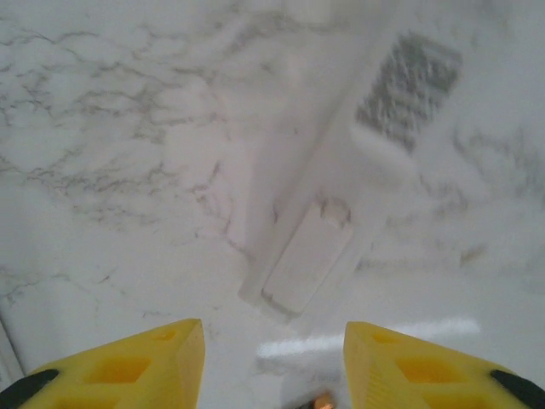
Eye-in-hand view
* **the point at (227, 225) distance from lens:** 208 mm
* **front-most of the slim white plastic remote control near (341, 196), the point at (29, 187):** The slim white plastic remote control near (341, 196)
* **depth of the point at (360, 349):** 77 mm
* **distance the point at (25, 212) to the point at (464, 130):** 298 mm
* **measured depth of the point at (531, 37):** 147 mm
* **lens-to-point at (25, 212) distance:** 253 mm
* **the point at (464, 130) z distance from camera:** 162 mm
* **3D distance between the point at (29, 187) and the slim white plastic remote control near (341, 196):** 229 mm
